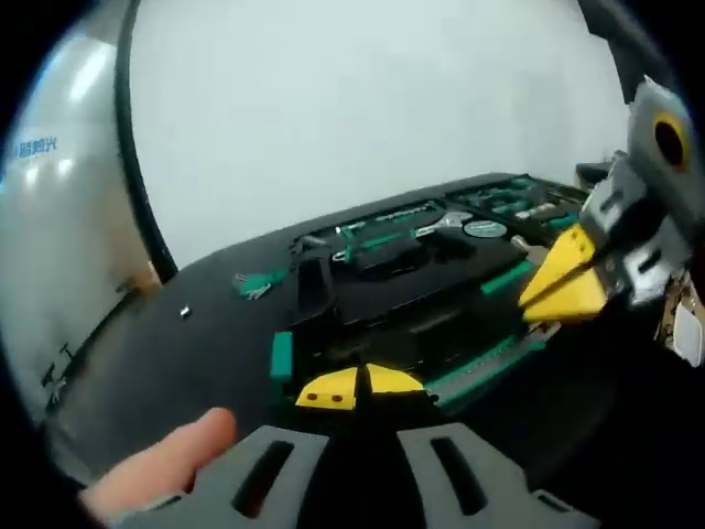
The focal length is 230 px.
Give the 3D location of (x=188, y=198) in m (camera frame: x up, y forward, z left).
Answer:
(0.196, 0.549, 0.510)

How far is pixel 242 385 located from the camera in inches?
6.54

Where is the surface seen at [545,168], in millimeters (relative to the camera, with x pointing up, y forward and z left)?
(438, 741, -857)

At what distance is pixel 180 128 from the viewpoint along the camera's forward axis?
1.474ft

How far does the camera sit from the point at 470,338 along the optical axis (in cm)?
12.9

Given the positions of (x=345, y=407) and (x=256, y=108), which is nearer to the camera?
(x=345, y=407)

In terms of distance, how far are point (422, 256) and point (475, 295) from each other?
83 mm

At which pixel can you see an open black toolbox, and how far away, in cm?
[440,274], 19.6 cm

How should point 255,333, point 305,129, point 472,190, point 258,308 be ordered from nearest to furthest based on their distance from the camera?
point 255,333
point 258,308
point 472,190
point 305,129

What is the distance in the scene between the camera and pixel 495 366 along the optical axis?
10.6 cm

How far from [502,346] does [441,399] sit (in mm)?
50

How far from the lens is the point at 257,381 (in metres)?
0.169

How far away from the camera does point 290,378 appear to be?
0.108 metres

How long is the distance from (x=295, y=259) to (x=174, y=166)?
579mm

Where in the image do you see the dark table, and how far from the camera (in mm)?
(165, 353), 222 mm

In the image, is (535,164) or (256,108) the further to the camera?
(535,164)

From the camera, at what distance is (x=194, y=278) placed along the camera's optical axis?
1.533 ft

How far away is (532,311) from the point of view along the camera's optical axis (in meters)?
0.097

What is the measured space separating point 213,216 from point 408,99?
67.8cm
